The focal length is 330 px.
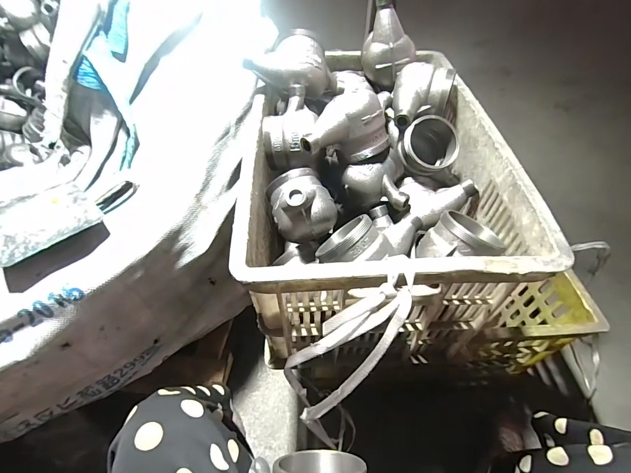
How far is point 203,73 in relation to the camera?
0.63 metres

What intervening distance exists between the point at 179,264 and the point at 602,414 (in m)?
0.97

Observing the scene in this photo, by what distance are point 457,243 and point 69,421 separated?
2.350ft

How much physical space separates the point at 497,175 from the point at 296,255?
27.4 cm

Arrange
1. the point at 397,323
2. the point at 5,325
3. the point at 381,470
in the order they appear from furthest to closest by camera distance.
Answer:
1. the point at 381,470
2. the point at 5,325
3. the point at 397,323

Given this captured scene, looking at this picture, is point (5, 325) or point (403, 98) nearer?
point (5, 325)

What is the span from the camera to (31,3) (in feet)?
2.36

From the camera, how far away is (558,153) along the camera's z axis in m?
1.31

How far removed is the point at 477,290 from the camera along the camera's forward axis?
1.162 feet

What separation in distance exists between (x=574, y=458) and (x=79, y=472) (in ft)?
2.56

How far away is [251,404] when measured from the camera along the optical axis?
756 millimetres

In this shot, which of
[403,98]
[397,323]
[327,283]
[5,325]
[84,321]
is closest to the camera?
[397,323]

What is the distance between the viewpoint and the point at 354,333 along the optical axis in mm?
284

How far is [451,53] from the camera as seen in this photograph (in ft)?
7.34

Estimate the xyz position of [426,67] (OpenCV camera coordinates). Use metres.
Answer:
(0.162, -0.246, 0.476)

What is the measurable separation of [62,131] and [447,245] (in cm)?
64.3

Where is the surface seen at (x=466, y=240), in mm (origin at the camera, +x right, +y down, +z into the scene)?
(169, 5, 367)

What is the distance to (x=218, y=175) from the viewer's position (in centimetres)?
51.5

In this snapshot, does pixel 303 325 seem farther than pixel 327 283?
Yes

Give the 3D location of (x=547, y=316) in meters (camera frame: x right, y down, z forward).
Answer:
(0.473, 0.164, 0.668)

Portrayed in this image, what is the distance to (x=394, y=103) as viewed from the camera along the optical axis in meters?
0.50

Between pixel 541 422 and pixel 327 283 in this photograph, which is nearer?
pixel 327 283

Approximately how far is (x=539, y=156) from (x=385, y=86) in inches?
44.99
